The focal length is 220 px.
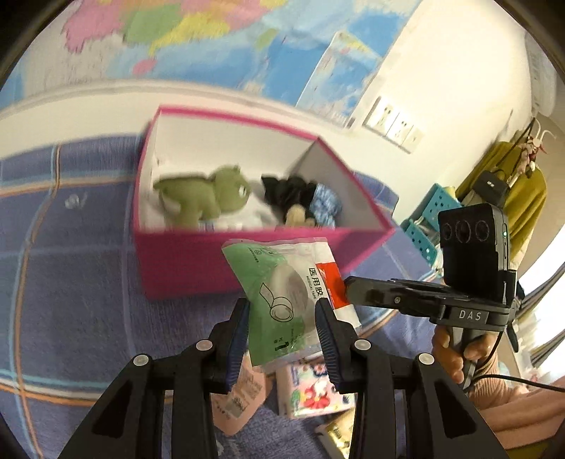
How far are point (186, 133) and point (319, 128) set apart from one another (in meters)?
0.270

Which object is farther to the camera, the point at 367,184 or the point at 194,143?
the point at 367,184

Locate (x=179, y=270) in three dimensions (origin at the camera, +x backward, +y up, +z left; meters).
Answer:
(-0.177, -0.021, 0.091)

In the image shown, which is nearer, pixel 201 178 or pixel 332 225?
pixel 201 178

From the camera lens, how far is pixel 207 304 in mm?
219

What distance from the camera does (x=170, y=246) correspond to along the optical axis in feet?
0.482

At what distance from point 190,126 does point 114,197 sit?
0.160 metres

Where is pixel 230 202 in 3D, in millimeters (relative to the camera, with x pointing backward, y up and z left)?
(-272, 58, 68)

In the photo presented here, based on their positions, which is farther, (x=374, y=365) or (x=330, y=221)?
(x=330, y=221)

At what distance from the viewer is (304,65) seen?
282mm

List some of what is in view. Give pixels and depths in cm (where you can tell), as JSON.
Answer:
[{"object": "blue checked cover", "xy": [71, 282]}, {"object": "blue patterned cloth", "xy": [328, 205], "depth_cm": 33.4}, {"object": "pink packet", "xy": [240, 399], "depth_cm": 15.6}, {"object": "pink box", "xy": [189, 262], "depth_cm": 17.1}, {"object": "green plush toy", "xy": [208, 198], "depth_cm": 24.6}, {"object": "teal crate", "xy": [431, 212], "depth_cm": 79.9}]

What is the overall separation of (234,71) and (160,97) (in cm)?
12.5

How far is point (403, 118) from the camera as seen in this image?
1.423ft

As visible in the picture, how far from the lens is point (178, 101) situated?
265mm

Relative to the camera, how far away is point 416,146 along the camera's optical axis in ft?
1.759

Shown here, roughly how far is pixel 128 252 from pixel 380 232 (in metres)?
0.320

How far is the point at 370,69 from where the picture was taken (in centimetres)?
30.7

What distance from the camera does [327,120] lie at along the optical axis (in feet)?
1.303
